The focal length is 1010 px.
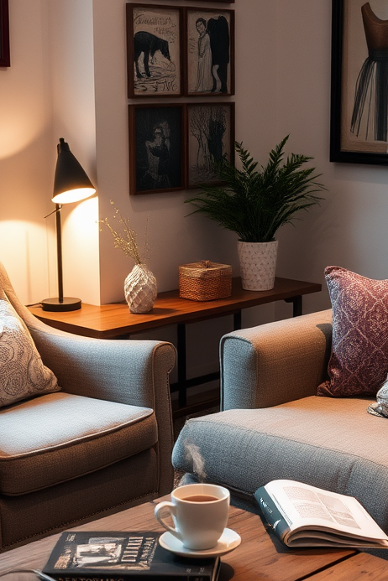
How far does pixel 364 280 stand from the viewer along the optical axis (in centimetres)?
309

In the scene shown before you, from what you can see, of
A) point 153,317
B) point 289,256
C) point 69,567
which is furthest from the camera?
point 289,256

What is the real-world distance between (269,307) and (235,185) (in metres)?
0.78

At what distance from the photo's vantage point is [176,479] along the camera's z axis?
9.98ft

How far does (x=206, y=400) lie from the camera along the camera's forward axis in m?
4.27

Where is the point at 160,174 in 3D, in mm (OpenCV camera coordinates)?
(-133, -470, 4091)

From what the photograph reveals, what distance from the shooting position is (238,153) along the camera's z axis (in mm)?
4440

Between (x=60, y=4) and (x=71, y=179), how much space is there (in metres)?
0.74

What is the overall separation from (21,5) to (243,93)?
1059 millimetres

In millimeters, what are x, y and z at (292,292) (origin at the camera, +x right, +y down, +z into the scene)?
(408, 6, 4165)

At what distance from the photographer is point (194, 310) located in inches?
150

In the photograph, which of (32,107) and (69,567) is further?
(32,107)

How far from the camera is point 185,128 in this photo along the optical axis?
415 cm

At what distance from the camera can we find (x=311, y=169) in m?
4.27

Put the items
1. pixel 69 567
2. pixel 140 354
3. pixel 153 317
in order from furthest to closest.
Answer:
1. pixel 153 317
2. pixel 140 354
3. pixel 69 567

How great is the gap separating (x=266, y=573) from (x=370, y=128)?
2.68 m

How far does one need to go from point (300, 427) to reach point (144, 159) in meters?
1.66

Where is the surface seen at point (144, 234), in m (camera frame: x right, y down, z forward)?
(-0.20, -0.23, 4.09)

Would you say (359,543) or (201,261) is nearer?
(359,543)

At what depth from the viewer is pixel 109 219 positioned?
395 centimetres

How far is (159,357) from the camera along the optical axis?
310 centimetres

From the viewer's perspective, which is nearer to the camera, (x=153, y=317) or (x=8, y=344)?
(x=8, y=344)

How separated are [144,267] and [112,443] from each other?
1.13 meters
